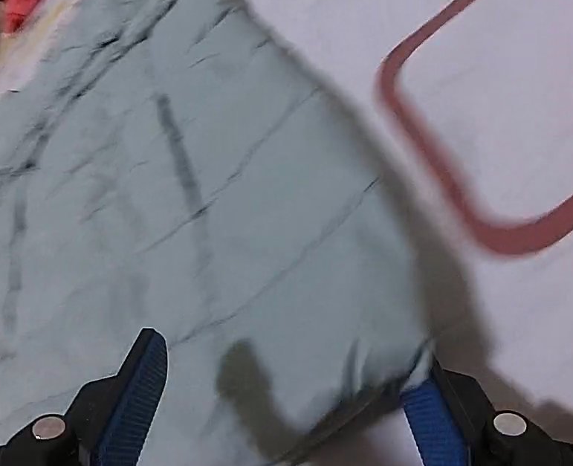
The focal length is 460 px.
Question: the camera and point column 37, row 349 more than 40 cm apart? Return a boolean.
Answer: false

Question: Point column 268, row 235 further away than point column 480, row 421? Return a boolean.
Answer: true

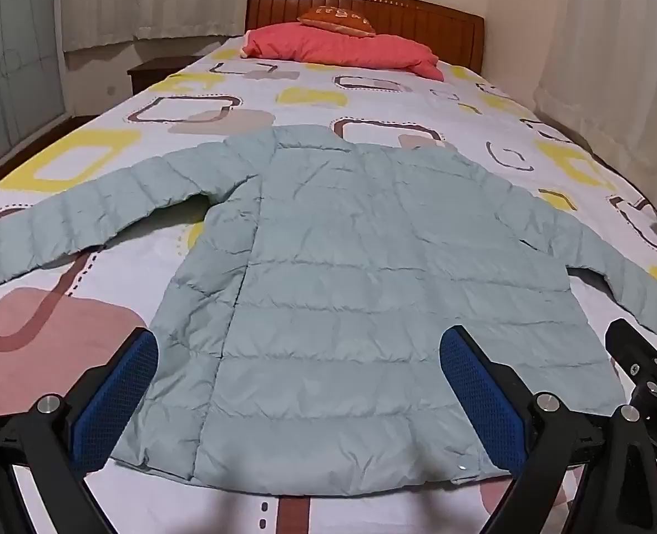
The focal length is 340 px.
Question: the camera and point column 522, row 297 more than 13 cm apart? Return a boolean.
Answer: true

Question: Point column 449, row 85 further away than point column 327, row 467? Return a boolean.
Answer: true

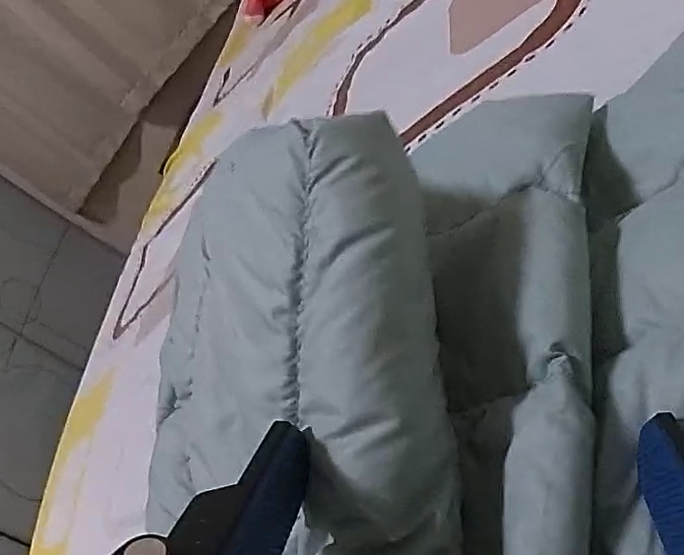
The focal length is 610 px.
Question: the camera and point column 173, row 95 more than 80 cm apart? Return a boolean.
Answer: true

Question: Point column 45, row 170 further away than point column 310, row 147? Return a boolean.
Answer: true

